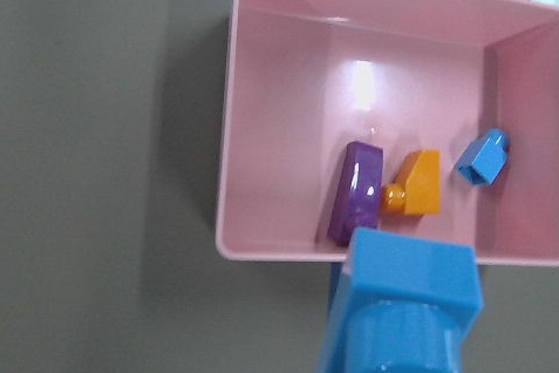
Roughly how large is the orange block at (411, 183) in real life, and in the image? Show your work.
True size ≈ 6.3 cm
Edge pixels: (411, 154), (411, 215)
Apparent size = 215 − 154 = 61 px
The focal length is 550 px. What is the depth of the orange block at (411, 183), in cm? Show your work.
Distance from the camera = focal length × true size / apparent size = 550 × 6.3 / 61 = 56.8 cm
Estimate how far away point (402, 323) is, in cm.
15.5
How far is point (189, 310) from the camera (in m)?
0.491
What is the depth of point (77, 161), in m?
0.476
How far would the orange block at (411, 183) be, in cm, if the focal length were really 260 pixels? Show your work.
Distance from the camera = focal length × true size / apparent size = 260 × 6.3 / 61 = 26.9 cm
